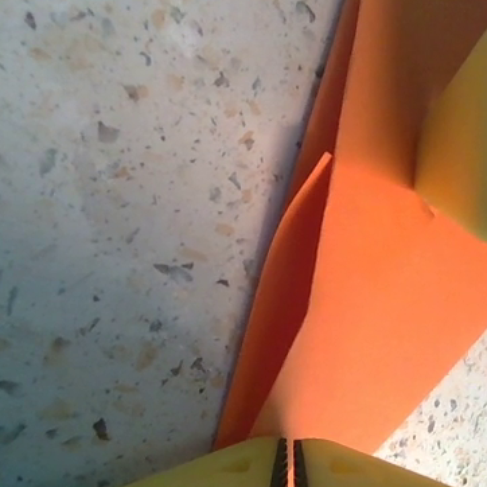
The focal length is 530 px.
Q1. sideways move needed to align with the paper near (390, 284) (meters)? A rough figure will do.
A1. 0.02 to the right

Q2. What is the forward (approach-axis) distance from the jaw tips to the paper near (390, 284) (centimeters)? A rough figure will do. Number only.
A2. 3

